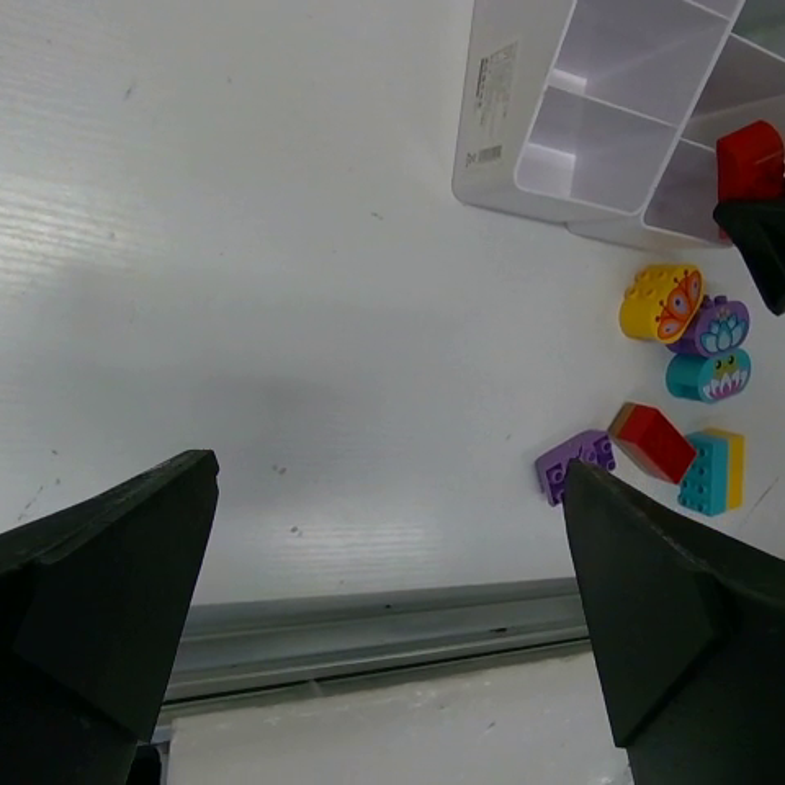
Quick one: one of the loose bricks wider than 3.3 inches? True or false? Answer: false
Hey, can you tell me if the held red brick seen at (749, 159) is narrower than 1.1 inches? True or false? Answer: false
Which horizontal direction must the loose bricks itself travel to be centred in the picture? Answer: left
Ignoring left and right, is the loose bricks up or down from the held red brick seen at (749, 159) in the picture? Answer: down
